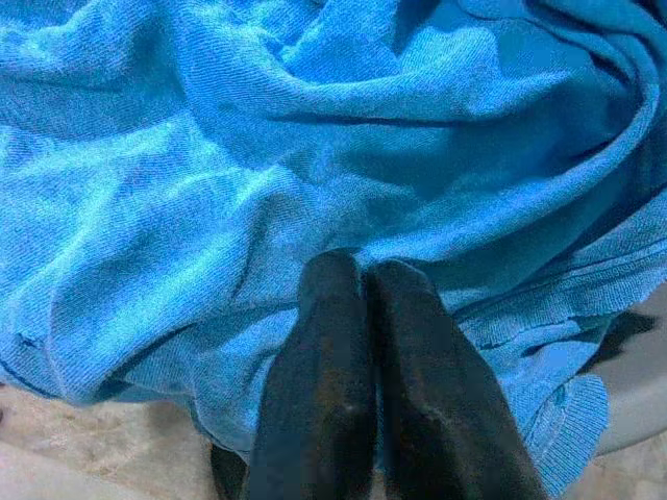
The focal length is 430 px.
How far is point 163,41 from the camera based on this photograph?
9.2 cm

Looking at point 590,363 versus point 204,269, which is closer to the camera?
point 204,269

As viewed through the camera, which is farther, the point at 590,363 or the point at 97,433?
the point at 97,433

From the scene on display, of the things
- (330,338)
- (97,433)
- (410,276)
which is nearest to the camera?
(330,338)

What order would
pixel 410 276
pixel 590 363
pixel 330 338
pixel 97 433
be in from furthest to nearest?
pixel 97 433 > pixel 590 363 > pixel 410 276 > pixel 330 338

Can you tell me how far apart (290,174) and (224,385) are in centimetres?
5.2

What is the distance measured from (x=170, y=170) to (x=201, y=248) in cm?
2.0

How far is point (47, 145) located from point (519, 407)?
0.133m

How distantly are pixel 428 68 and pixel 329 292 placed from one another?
5.0 cm

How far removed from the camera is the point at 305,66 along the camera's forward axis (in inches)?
3.54

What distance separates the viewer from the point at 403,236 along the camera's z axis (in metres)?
0.102

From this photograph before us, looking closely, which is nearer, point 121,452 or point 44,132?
point 44,132

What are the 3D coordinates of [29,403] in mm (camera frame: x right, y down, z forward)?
(-425, 213, 583)

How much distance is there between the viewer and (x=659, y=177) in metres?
0.099

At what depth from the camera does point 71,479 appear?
0.578m

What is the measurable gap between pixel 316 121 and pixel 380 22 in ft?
0.079

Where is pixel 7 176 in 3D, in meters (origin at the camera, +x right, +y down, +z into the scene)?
(-0.078, -0.018, 0.100)

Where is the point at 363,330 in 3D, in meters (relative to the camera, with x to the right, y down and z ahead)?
(0.005, 0.013, 0.067)

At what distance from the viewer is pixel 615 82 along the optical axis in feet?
0.290

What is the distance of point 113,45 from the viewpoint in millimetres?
91

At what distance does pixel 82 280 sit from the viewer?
91 mm

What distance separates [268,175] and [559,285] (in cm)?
8.3

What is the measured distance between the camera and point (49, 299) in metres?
0.091
